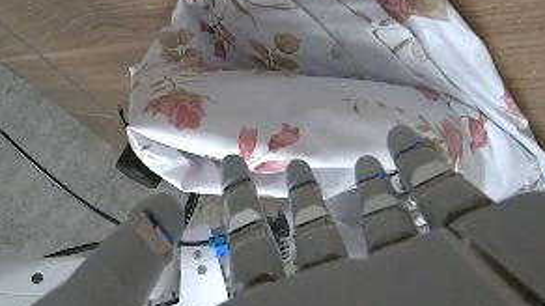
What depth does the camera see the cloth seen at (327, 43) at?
0.317 meters

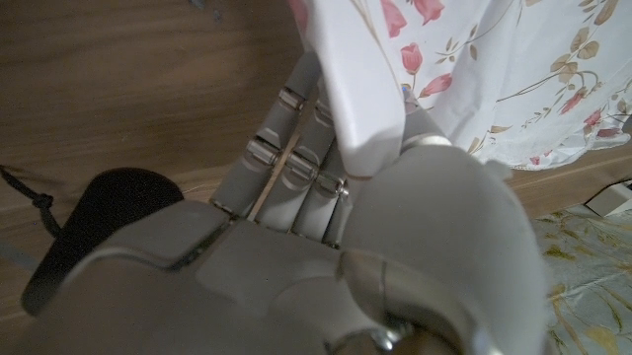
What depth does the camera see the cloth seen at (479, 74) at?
0.194 meters

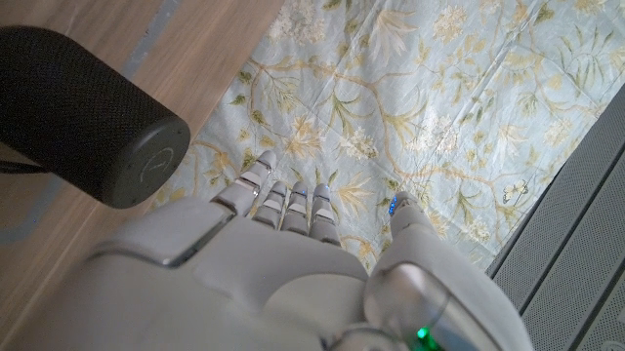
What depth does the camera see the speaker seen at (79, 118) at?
0.133 meters

